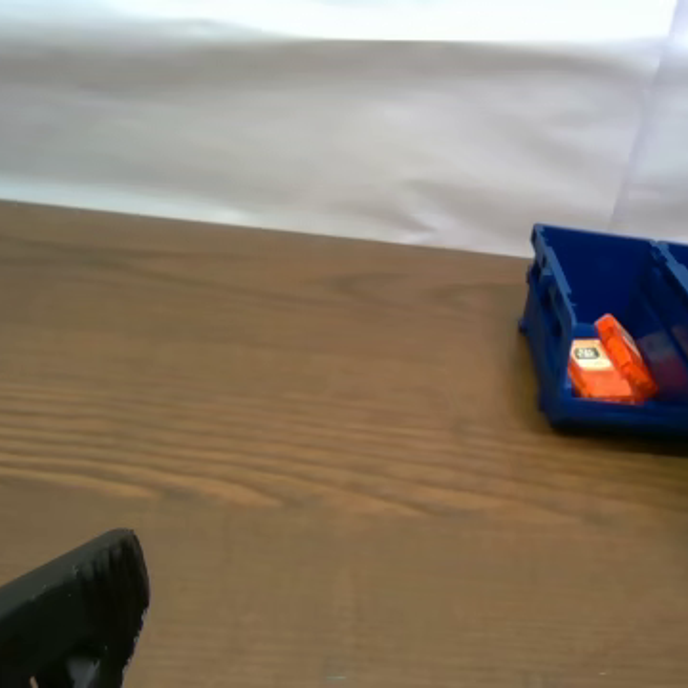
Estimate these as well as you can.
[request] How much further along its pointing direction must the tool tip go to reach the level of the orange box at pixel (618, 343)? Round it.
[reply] 33 cm
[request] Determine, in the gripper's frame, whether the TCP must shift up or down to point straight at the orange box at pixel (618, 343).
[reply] Down
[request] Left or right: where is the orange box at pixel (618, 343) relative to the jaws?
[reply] Right
